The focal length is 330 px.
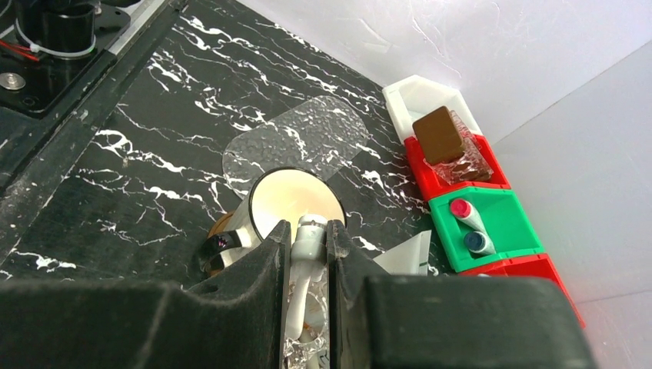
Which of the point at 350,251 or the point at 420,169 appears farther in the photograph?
the point at 420,169

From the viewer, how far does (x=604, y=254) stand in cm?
53.8

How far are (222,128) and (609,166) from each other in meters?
0.652

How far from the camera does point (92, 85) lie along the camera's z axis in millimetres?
369

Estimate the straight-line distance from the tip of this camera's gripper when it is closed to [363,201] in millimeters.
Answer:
355

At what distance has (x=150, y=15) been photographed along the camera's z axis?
462mm

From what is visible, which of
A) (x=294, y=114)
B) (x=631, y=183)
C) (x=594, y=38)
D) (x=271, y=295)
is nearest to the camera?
(x=271, y=295)

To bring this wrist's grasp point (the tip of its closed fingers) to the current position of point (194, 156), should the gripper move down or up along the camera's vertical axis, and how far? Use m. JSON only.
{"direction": "up", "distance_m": 0.054}

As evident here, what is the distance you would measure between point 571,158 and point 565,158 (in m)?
0.011

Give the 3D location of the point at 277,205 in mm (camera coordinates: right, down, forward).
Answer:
(-39, 14, 266)

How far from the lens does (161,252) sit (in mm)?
315

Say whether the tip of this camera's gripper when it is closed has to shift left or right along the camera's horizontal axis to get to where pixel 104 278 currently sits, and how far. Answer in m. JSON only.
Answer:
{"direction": "left", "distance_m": 0.182}

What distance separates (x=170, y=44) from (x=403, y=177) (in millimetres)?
412

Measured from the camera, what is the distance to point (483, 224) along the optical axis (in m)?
0.628

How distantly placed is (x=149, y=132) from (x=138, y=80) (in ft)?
0.255

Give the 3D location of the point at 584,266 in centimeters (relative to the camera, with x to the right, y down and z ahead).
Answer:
(43.5, 13.2, 55.5)

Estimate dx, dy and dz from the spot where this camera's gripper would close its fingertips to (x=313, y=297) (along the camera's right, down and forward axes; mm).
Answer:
(-2, 66, 105)

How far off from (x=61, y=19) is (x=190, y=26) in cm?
19.8

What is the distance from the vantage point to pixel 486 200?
58.1 centimetres

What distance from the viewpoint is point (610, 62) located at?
2.075 feet

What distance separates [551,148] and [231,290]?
0.793 m

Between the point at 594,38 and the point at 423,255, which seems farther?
the point at 594,38

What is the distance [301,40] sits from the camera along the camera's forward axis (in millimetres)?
629

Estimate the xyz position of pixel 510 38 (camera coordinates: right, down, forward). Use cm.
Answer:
(33.9, -27.7, 61.0)

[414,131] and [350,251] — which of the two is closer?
[350,251]

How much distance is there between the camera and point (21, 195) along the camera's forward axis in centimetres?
28.0

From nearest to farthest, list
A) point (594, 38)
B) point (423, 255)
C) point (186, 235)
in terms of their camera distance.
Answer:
point (423, 255), point (186, 235), point (594, 38)
